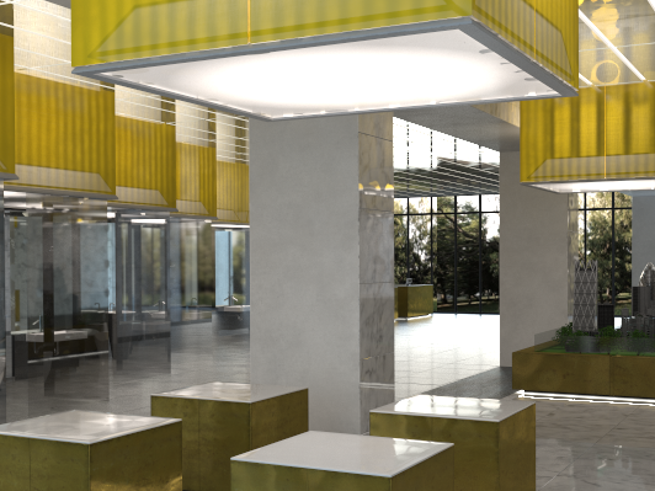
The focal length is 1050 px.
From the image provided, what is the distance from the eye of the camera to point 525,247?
2726 cm

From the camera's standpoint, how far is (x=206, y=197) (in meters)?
29.4

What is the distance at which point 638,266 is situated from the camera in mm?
48090

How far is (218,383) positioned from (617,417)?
27.9ft

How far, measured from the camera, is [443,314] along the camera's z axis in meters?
53.4

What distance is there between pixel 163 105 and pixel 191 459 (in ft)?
37.4

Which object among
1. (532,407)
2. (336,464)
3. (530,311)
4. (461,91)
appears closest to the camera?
(336,464)

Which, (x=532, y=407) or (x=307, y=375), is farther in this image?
(x=307, y=375)

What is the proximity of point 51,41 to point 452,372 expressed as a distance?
14.2 meters

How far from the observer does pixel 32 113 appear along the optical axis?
17.4 metres

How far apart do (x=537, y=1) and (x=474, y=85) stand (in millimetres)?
1054

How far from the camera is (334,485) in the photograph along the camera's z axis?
7714mm

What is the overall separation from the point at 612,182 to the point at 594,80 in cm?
234

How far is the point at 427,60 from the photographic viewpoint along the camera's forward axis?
808 centimetres

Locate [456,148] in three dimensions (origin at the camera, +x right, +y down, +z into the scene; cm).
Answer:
(360, -278, 3150)

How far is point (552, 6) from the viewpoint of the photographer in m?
8.92

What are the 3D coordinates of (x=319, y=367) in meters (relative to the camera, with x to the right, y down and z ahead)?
(-0.13, 1.65, 14.36)

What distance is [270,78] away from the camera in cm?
858

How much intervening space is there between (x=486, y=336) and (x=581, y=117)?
59.0ft

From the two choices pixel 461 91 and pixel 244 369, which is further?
pixel 244 369

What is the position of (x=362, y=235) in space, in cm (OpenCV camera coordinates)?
(43, -13, 1428)

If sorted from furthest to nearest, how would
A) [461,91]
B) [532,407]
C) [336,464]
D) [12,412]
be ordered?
1. [12,412]
2. [532,407]
3. [461,91]
4. [336,464]
